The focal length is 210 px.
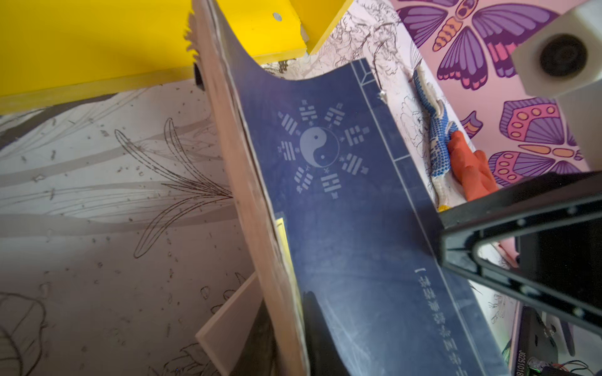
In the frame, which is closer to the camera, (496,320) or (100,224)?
(100,224)

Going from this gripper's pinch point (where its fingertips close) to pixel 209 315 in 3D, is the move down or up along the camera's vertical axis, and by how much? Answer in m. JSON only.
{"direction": "down", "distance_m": 0.022}

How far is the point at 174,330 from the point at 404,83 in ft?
1.293

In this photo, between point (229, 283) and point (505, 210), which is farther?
point (229, 283)

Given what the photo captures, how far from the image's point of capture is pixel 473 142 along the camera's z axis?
44.3cm

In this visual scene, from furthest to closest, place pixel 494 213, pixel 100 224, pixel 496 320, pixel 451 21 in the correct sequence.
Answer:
1. pixel 451 21
2. pixel 496 320
3. pixel 100 224
4. pixel 494 213

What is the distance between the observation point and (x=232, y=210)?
5.83 inches

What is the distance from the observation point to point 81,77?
0.388ft

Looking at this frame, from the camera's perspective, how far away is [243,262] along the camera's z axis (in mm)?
142

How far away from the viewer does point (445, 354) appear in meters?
0.094

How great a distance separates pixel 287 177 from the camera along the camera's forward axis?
4.56 inches

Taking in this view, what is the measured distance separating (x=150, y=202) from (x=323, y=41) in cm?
22.0

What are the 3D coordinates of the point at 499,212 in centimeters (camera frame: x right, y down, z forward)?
(9.1, 1.2, 9.0)

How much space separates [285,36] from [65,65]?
0.170 meters

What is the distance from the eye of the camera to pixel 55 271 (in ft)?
0.329

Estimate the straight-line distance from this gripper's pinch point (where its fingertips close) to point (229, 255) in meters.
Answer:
0.060

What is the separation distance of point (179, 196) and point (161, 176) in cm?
1.6

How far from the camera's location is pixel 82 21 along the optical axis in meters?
0.125

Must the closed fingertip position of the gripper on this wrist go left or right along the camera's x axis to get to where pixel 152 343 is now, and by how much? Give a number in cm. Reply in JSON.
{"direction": "left", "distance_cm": 7.0}

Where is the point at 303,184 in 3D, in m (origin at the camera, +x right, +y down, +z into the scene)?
(0.008, 0.000, 0.120)

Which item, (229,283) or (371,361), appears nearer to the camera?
(371,361)

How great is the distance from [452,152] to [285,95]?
0.951 feet

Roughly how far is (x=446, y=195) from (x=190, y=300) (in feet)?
1.025

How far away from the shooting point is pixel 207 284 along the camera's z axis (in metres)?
0.129

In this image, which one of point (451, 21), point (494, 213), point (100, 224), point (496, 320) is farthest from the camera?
point (451, 21)

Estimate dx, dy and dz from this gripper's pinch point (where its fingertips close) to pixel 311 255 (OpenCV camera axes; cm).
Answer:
(1.3, -1.5, 1.7)

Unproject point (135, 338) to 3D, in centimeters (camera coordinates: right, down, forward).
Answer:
(-7.8, 7.4, 10.7)
